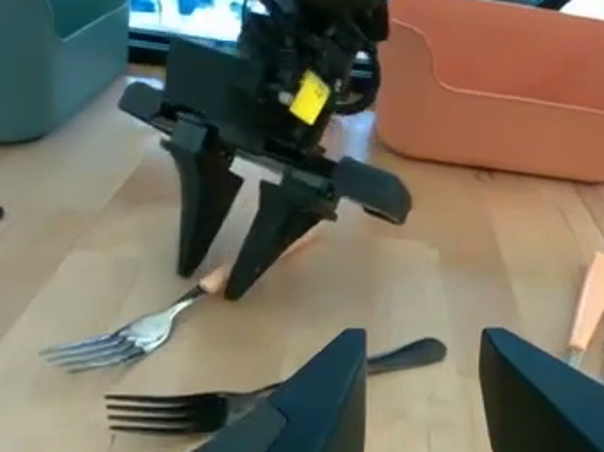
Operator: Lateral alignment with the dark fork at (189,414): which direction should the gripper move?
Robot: left
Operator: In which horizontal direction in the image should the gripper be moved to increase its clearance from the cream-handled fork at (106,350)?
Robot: right
